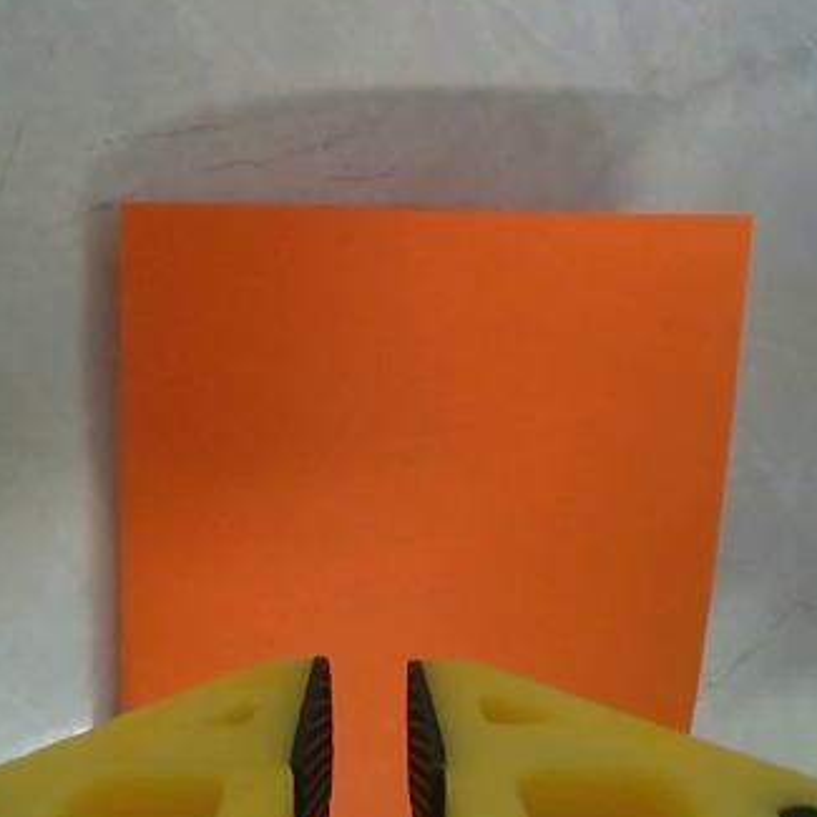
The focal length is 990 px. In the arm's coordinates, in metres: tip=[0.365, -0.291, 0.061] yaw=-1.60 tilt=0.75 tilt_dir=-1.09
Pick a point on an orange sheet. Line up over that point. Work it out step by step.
Orange sheet: at (428, 433)
Where the gripper would land: (174, 593)
Error right in the picture ≈ 0.035 m
Error up in the picture ≈ 0.016 m
Picture right, in the arm's axes = (cos(yaw), sin(yaw)) = (cos(-1.60), sin(-1.60)) = (-0.029, -1.000)
Picture up, in the arm's axes = (-sin(yaw), cos(yaw)) = (1.000, -0.029)
Move = error right × picture right + error up × picture up = 0.035 × (-0.029, -1.000) + 0.016 × (1.000, -0.029) = (0.015, -0.035) m
Goal = tip + move = (0.365, -0.291) + (0.015, -0.035) = (0.380, -0.326) m
Length of the move = √(0.015² + (-0.035)²) = 0.038 m
Lined up before the move (within 0.02 m)? 0.038 ≥ 0.02, so no
